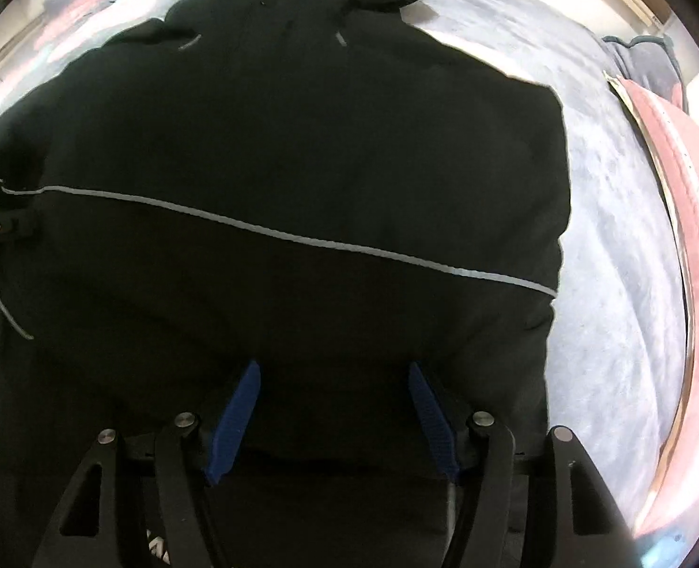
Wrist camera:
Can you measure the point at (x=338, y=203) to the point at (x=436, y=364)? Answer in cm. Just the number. 8.5
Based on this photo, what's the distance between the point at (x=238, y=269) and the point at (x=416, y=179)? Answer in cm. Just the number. 9.6
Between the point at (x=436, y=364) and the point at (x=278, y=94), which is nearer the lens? point at (x=436, y=364)
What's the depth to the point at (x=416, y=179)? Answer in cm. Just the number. 13.7
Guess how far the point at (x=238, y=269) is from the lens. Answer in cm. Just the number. 12.4
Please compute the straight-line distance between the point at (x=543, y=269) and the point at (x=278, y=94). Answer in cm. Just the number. 17.8
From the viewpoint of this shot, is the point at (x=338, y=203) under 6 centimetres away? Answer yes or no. no
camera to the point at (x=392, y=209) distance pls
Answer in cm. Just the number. 13.2
